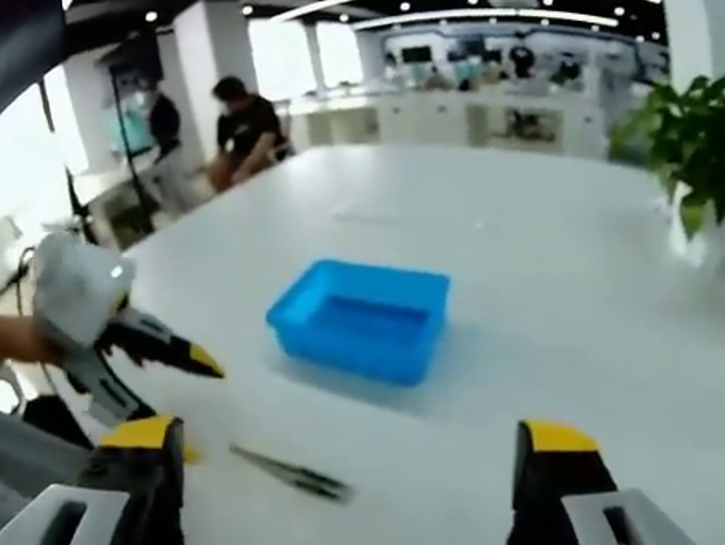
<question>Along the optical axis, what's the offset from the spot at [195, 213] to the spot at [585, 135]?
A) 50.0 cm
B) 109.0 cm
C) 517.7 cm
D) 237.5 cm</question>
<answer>B)</answer>
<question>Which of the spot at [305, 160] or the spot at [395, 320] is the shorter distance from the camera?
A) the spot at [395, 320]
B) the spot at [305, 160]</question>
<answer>A)</answer>
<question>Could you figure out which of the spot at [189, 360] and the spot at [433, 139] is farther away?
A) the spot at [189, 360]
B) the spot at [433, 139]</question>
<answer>B)</answer>
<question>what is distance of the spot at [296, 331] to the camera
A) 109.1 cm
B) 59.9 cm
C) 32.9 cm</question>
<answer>C)</answer>
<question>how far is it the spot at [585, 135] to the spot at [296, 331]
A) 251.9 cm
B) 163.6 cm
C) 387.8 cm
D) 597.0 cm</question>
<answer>A)</answer>
